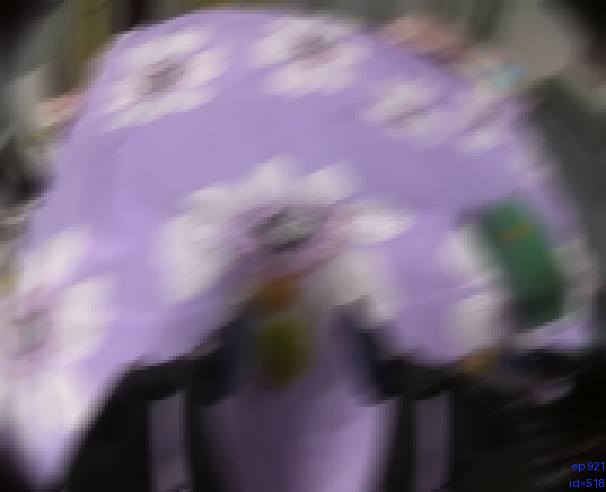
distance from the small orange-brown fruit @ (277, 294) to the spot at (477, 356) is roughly 7.8 in
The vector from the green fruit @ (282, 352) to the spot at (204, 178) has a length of 8.2 in.
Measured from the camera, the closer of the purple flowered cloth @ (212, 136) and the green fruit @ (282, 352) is the green fruit.
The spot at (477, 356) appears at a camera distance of 6.2 in.
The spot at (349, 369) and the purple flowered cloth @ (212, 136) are 13.3 in apart.
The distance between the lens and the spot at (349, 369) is 6.2 in.
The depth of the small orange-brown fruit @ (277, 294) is 6.6 in.
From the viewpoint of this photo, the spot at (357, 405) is 5.5 in away.
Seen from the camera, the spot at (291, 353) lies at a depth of 5.4 in.
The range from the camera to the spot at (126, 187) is 8.3 in.
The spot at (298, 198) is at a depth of 9.5 in.
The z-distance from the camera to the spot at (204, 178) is 9.6 in.
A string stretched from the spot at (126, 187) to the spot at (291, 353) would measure 10.1 in.
